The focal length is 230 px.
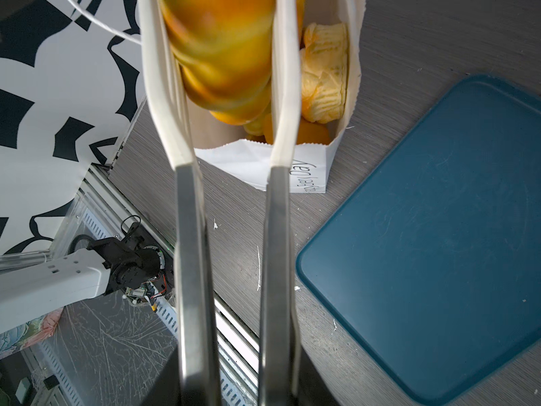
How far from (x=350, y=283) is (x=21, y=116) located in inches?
26.54

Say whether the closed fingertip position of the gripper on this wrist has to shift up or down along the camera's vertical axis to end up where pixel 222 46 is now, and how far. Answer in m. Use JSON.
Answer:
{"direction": "up", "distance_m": 0.109}

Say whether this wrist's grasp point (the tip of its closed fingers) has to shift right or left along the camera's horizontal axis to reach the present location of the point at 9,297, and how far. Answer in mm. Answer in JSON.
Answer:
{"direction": "left", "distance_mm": 282}

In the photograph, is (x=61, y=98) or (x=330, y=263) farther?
(x=61, y=98)

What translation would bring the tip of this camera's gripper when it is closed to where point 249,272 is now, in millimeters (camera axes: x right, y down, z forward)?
(-29, 74, 340)

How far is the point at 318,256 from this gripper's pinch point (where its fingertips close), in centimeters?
32.2

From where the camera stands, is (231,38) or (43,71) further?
(43,71)

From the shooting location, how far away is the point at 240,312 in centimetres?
43.3

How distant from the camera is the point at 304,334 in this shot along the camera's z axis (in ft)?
1.32

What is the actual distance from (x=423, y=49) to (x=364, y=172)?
18.9 cm

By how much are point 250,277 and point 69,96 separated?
0.53 m

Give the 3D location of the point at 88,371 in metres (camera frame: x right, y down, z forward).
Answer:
(-0.464, 0.404, 0.513)

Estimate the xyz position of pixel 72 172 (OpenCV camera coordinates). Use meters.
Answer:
(-0.515, -0.075, 0.525)

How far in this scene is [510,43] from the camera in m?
0.36

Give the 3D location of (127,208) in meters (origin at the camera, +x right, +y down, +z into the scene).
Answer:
(-0.353, 0.013, 0.514)

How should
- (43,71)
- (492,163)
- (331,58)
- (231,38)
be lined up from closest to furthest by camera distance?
(231,38) < (331,58) < (492,163) < (43,71)

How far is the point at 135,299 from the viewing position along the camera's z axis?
483 mm

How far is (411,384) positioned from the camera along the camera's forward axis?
0.36 meters

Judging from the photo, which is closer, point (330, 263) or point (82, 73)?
point (330, 263)

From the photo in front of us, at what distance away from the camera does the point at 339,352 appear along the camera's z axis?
387 millimetres

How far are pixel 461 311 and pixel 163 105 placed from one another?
17.21 inches

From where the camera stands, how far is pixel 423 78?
15.02 inches

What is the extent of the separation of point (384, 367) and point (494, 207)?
0.846 feet

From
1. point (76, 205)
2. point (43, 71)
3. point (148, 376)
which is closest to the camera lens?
point (43, 71)

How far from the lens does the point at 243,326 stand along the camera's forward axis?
1.413ft

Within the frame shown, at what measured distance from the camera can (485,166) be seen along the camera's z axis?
0.35 metres

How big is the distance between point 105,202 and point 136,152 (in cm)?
15.1
